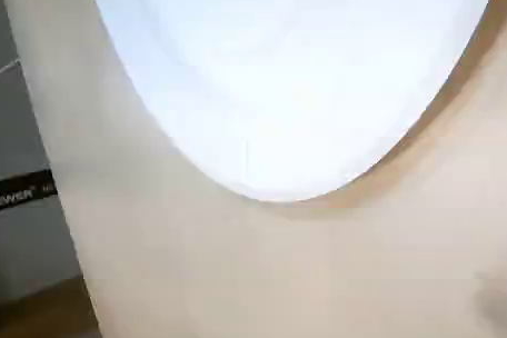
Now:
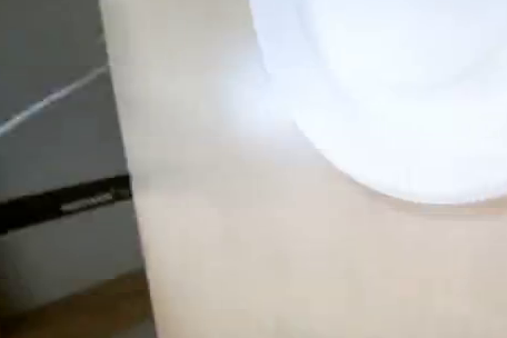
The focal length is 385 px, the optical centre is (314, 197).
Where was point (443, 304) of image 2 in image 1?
[311, 316]
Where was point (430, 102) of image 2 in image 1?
[259, 73]
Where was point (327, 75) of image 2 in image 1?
[164, 45]
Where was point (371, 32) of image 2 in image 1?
out of view
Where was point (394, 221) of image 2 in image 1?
[253, 220]
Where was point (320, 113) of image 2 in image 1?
[164, 93]
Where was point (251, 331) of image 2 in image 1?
out of view
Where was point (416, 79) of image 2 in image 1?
[242, 44]
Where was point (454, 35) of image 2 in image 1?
out of view
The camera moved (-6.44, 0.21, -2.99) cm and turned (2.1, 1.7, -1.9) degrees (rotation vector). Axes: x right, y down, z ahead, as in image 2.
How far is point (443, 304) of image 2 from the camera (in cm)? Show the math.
In image 1: (311, 316)
Lens distortion: small
Without the rotation = (311, 316) rotated by (-2.1, -1.7, 1.9) degrees = (295, 331)
Disparity in x = 295 - 443 = -148 px
Pixels from centre = 295 - 314 = -19 px
Depth = (focal length * move right - pixels from centre * move ahead) / disparity = (385 * (-6.44) - (-19) * (-2.99)) / (-148) = (-2479.4 - 56.81) / (-148) = -2536.21 / (-148) = 17.1 cm
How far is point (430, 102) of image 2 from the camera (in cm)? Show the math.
In image 1: (259, 73)
Lens distortion: small
Without the rotation = (259, 73) rotated by (-2.1, -1.7, 1.9) degrees = (252, 86)
Disparity in x = 252 - 430 = -178 px
Pixels from centre = 252 - 314 = -62 px
Depth = (focal length * move right - pixels from centre * move ahead) / disparity = (385 * (-6.44) - (-62) * (-2.99)) / (-178) = (-2479.4 - 185.38) / (-178) = -2664.78 / (-178) = 15.0 cm
